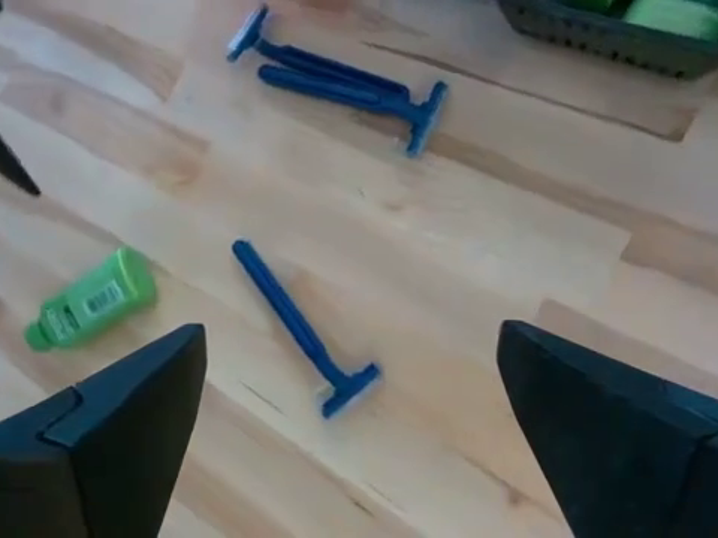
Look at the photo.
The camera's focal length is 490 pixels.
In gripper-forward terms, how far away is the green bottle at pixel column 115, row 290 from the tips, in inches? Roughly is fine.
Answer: Something like 7 in.
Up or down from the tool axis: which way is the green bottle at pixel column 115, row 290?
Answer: You'd move down.
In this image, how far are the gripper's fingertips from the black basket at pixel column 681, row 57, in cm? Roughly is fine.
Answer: 20 cm in a straight line.
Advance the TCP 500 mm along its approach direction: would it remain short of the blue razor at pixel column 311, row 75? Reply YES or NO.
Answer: NO
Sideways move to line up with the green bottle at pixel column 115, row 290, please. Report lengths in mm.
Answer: From here, 135 mm to the left.
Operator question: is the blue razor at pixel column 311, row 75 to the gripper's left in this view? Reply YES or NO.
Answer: YES
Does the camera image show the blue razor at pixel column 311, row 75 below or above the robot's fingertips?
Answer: The blue razor at pixel column 311, row 75 appears above the robot's fingertips in the camera image.
